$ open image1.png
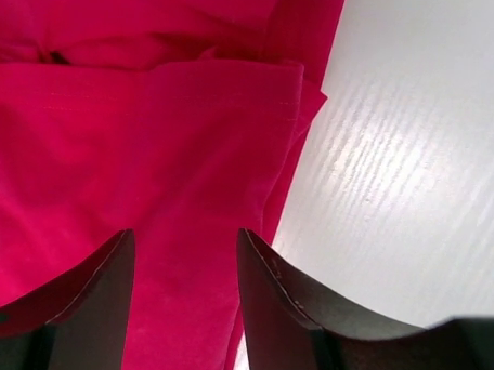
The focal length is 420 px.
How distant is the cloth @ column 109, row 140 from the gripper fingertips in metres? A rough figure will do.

0.10 m

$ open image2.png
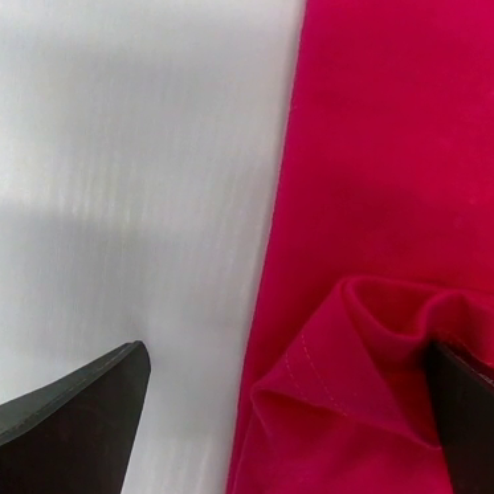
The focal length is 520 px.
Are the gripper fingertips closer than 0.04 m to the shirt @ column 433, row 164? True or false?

false

